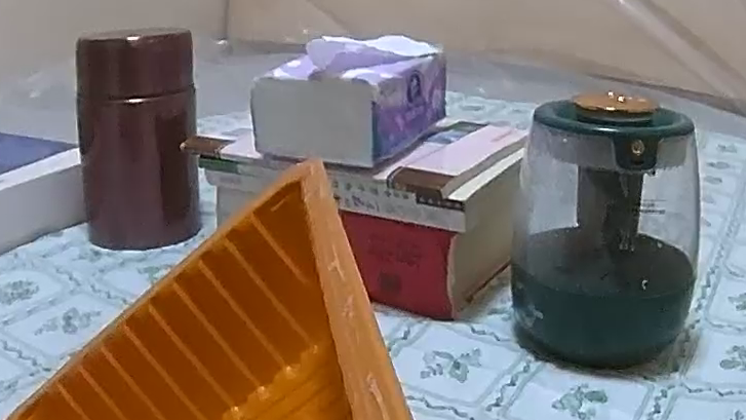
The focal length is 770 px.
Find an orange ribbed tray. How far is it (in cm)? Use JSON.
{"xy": [201, 381], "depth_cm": 33.0}
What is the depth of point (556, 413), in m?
0.428
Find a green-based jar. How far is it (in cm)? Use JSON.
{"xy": [612, 247], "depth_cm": 44.3}
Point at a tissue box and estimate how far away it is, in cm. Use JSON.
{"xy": [350, 104], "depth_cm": 49.3}
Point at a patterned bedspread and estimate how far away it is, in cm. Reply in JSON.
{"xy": [601, 412], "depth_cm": 42.8}
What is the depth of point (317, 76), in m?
0.495
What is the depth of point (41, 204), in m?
0.659
